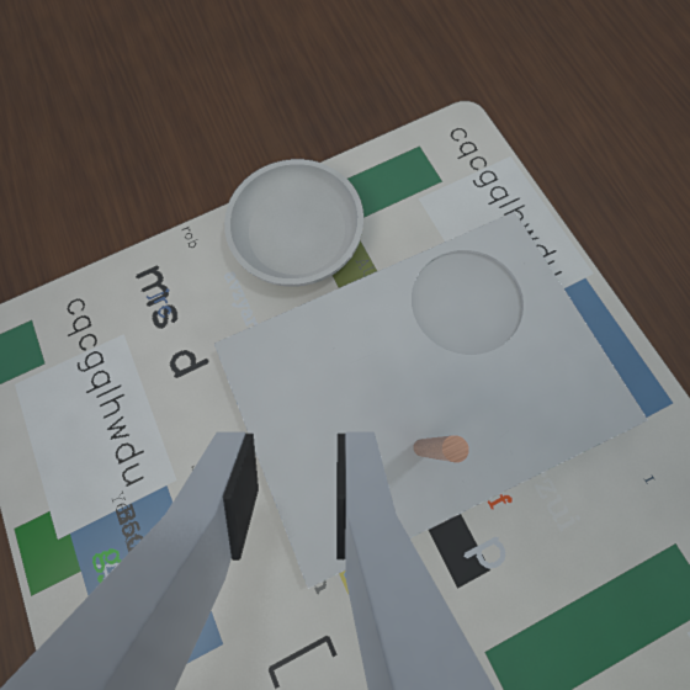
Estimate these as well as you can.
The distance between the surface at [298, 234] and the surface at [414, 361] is 90 mm.
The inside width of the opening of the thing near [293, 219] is 64 mm.
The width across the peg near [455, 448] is 7 mm.
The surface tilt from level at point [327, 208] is 0°.
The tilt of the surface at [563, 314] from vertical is 90°.
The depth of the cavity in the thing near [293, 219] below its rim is 10 mm.
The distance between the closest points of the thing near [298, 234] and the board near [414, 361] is 8 mm.
